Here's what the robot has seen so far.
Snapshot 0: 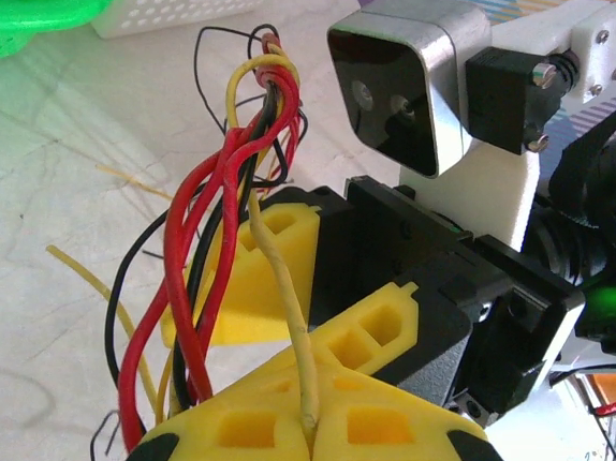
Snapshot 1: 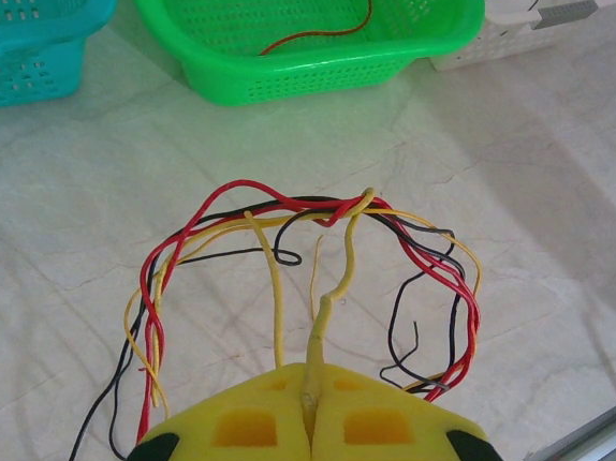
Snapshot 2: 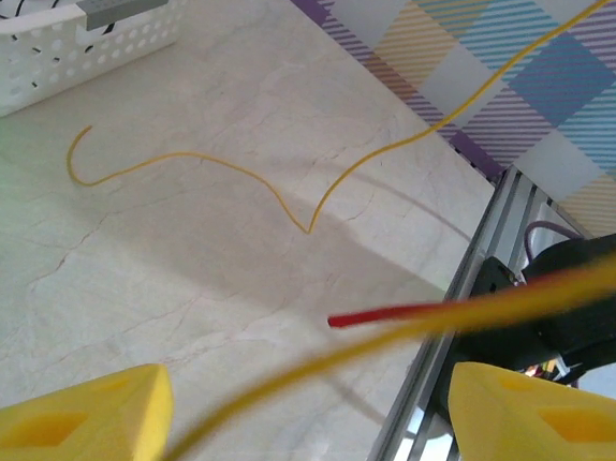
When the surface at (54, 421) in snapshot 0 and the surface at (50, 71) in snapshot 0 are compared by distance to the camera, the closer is the surface at (54, 421) in snapshot 0.
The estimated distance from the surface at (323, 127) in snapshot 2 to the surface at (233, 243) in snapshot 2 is 19.0 centimeters.
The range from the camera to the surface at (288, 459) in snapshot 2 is 26.5 centimeters.
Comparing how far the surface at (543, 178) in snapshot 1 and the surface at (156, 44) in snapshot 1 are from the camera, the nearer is the surface at (156, 44) in snapshot 1.
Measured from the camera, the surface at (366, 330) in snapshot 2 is 34.3 centimeters away.
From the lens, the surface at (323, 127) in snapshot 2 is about 45.3 centimeters away.
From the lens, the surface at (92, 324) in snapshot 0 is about 27.7 centimeters away.
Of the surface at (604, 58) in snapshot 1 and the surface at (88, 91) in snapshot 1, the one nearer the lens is the surface at (88, 91) in snapshot 1.
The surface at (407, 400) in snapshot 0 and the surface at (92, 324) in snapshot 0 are 26.1 centimeters apart.
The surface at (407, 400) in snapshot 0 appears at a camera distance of 7.3 centimeters.
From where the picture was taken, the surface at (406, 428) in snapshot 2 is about 31.3 centimeters away.
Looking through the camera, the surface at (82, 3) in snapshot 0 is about 22.6 centimeters away.
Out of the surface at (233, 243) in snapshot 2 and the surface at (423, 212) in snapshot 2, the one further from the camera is the surface at (423, 212) in snapshot 2.
